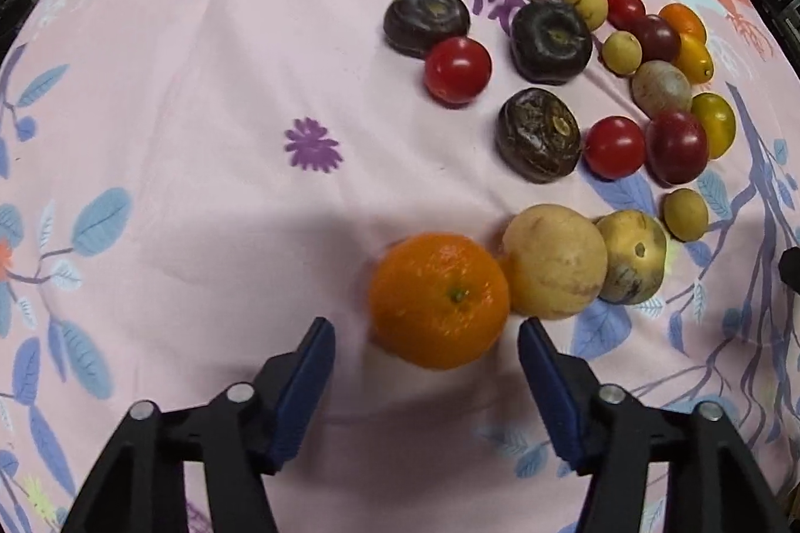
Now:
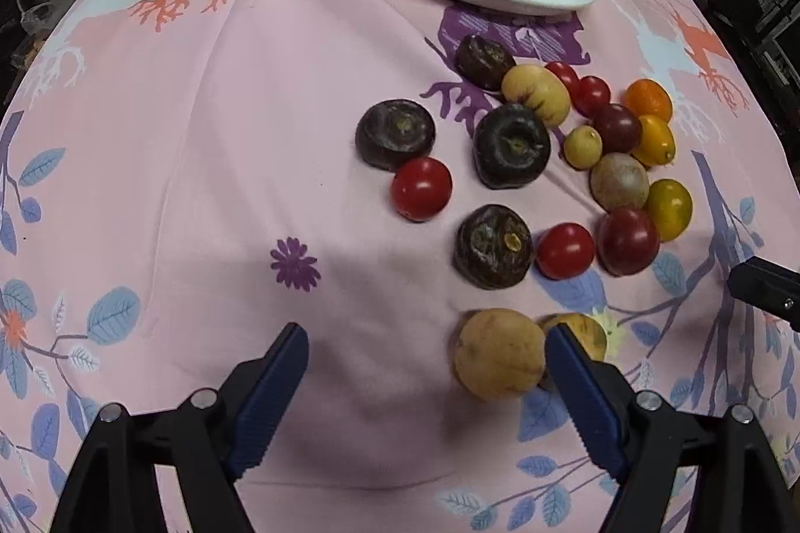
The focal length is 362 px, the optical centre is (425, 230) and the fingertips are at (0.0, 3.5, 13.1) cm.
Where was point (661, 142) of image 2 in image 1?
[699, 59]
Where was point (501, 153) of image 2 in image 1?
[542, 42]
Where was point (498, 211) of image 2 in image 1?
[543, 93]
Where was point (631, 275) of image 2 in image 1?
[681, 184]
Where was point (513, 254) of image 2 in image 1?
[562, 138]
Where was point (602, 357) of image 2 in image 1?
[662, 267]
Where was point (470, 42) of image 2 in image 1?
out of view
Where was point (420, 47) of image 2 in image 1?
out of view
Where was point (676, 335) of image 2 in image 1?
[726, 261]
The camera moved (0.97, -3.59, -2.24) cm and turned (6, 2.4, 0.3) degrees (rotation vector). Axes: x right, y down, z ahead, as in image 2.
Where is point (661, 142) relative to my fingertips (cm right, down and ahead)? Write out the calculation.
Match in image 1: (699, 59)
Lens distortion: too large to triangulate
Depth ≈ 21.4 cm
Right of the camera ≈ 17.0 cm
Down from the camera ≈ -6.3 cm
Offset = (right, down, depth) - fingertips = (17.0, -6.3, 21.4) - (0.0, 3.5, 13.1) = (17.0, -9.8, 8.3) cm
If I closed now, would that point be between the fingertips? no
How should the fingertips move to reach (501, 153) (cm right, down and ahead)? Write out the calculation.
Match in image 1: (542, 42)
Lens distortion: too large to triangulate
Depth ≈ 19.1 cm
Right of the camera ≈ 4.2 cm
Down from the camera ≈ -4.2 cm
Offset = (right, down, depth) - fingertips = (4.2, -4.2, 19.1) - (0.0, 3.5, 13.1) = (4.2, -7.7, 6.0) cm
If I closed now, would that point be between the fingertips? no
